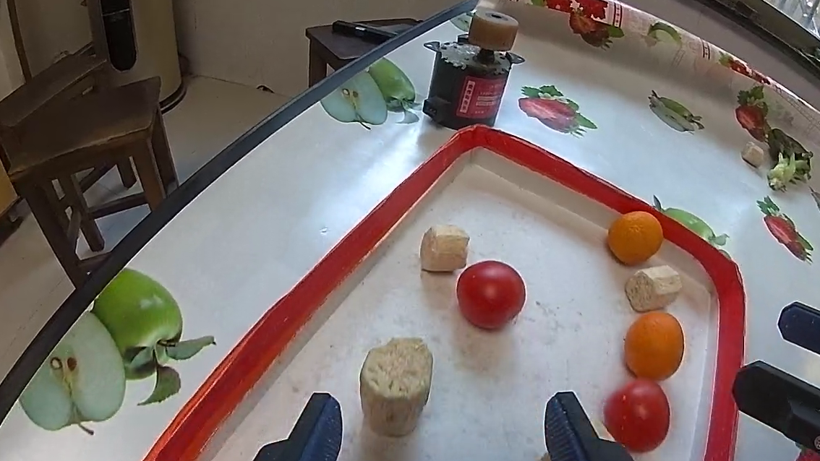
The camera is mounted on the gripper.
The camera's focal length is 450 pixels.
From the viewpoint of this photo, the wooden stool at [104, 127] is 70.5 cm away.
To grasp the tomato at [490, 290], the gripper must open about 3.2 cm.
